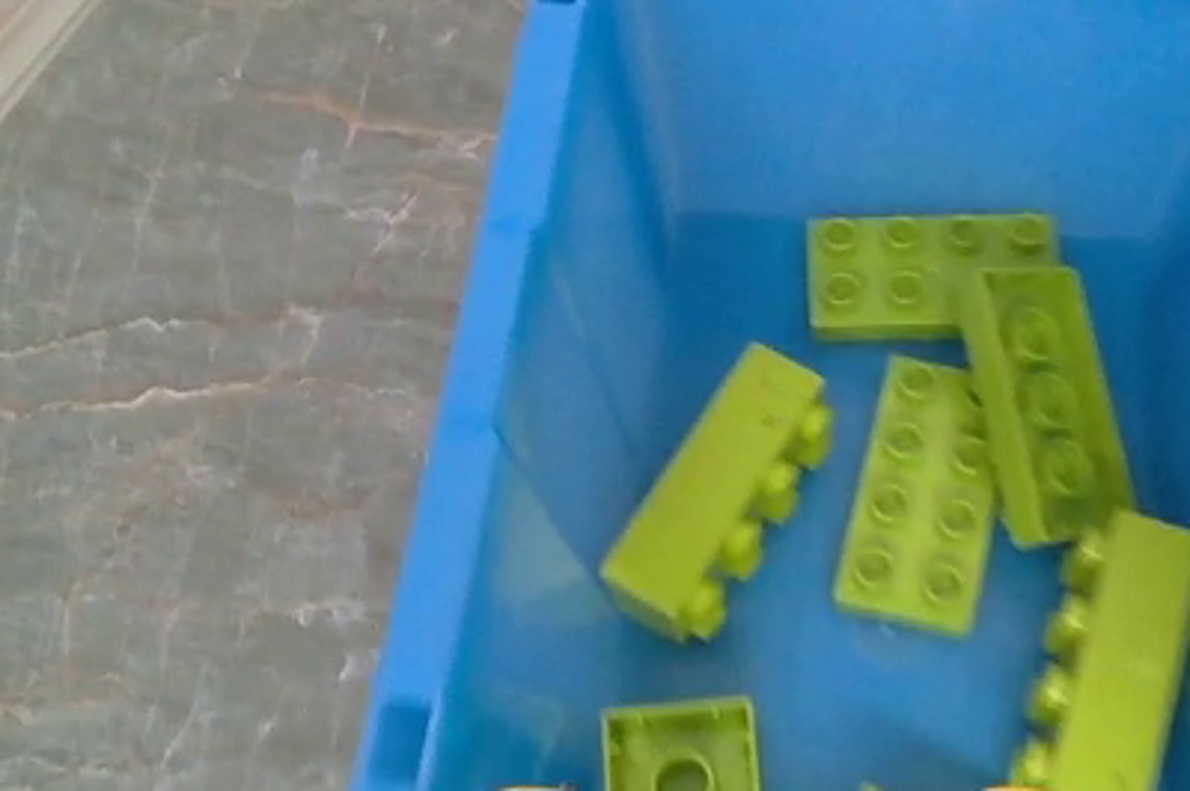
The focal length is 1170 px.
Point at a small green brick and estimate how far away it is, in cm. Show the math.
Position in the image: (676, 762)
Opposite edges: (605, 783), (757, 783)
Apparent size = 757 - 605 = 152 px
Actual size ≈ 3.1 cm
Distance = focal length × actual size / apparent size = 1170 × 3.1 / 152 = 23.9 cm
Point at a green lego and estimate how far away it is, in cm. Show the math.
Position in the image: (763, 429)
Opposite edges: (643, 623), (802, 368)
Apparent size = √((802 - 643)² + (623 - 368)²) = 301 px
Actual size ≈ 6.6 cm
Distance = focal length × actual size / apparent size = 1170 × 6.6 / 301 = 25.7 cm
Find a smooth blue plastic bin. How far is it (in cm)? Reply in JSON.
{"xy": [1167, 57], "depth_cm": 24.6}
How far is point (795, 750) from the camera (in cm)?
26.2
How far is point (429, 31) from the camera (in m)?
0.350
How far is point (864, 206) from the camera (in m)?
0.307
